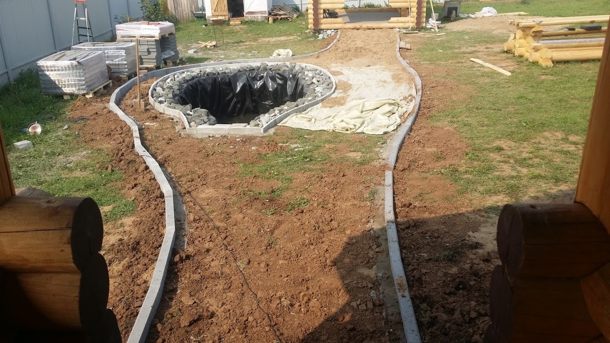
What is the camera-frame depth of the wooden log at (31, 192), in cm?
192.6
